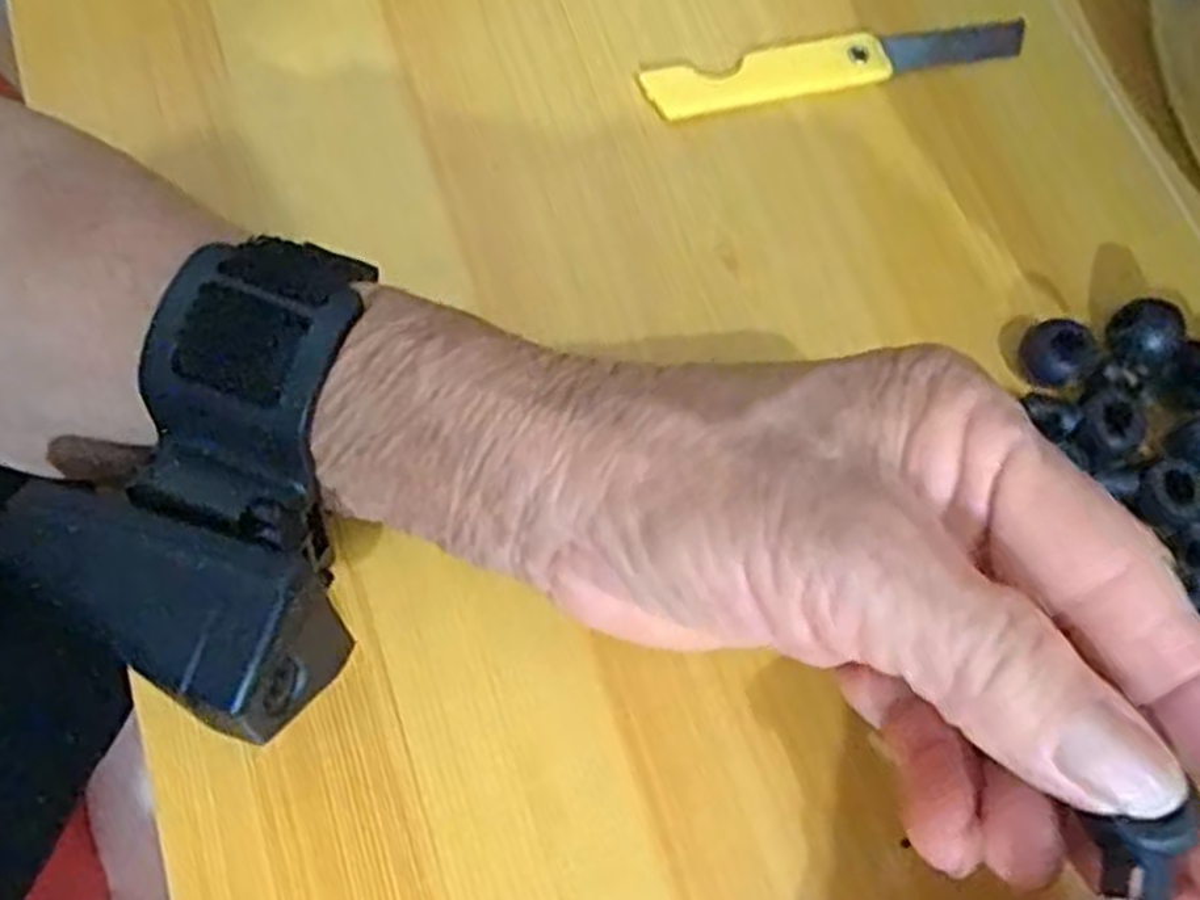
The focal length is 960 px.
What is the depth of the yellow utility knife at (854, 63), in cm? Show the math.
Edges: (645, 98), (1024, 29)
True size across the view: about 11.2 cm
Apparent size = sqrt((1024 - 645)^2 + (98 - 29)^2) = 385 px
Depth = focal length * true size / apparent size = 960 * 11.2 / 385 = 27.9 cm
